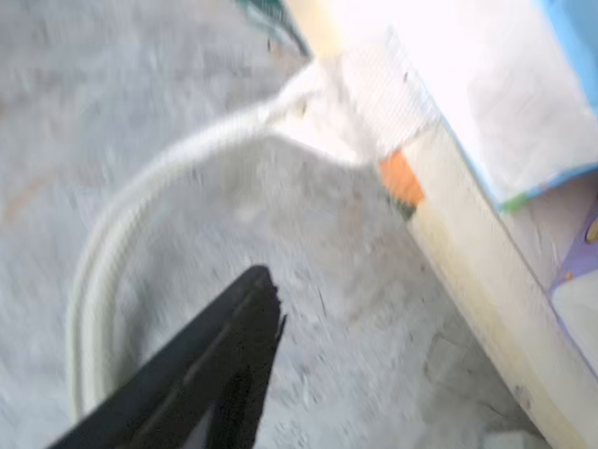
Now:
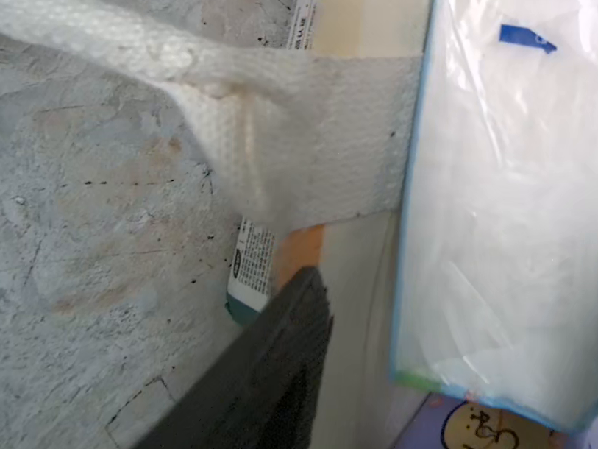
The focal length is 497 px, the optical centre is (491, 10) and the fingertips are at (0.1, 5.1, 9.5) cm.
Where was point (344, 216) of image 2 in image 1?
[408, 136]
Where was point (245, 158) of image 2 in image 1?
[324, 143]
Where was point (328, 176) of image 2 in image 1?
[378, 120]
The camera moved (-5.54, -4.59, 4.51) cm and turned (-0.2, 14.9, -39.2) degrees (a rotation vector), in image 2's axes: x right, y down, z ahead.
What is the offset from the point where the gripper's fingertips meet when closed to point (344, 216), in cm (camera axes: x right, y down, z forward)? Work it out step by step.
In image 1: (408, 136)
Lens distortion: small
Without the rotation = (408, 136) rotated by (0.2, -14.9, 39.2) degrees = (207, 12)
Parallax in y = 12 - 216 = -204 px
Pixels from centre = 12 - 10 = 2 px
Depth = (focal length · move down - pixels from centre · move ahead) / parallax = (497 · (-4.59) - 2 · 4.51) / (-204) = (-2281.23 - 9.02) / (-204) = -2290.25 / (-204) = 11.2 cm
Right of the camera ≈ -3.3 cm
Down from the camera ≈ 4.3 cm
Offset = (right, down, depth) - fingertips = (-3.3, 4.3, 11.2) - (0.1, 5.1, 9.5) = (-3.4, -0.8, 1.7) cm
Would closing now pinch that exact spot? no
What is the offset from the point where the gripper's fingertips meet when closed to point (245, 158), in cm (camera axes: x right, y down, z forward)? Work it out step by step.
In image 1: (324, 143)
Lens distortion: small
Without the rotation = (324, 143) rotated by (0.2, -14.9, 39.2) degrees = (116, -42)
Parallax in y = -42 - 158 = -200 px
Pixels from centre = -42 - 10 = -52 px
Depth = (focal length · move down - pixels from centre · move ahead) / parallax = (497 · (-4.59) - (-52) · 4.51) / (-200) = (-2281.23 - (-234.52)) / (-200) = -2046.71 / (-200) = 10.2 cm
Right of the camera = (x - centre x) · depth / focal length = (245 - 491) · 10.2 / 497 = -5.0 cm
Down from the camera = (y - centre y) · depth / focal length = (158 - 10) · 10.2 / 497 = 3.0 cm
Offset = (right, down, depth) - fingertips = (-5.0, 3.0, 10.2) - (0.1, 5.1, 9.5) = (-5.1, -2.1, 0.7) cm
Would closing now pinch that exact spot? no
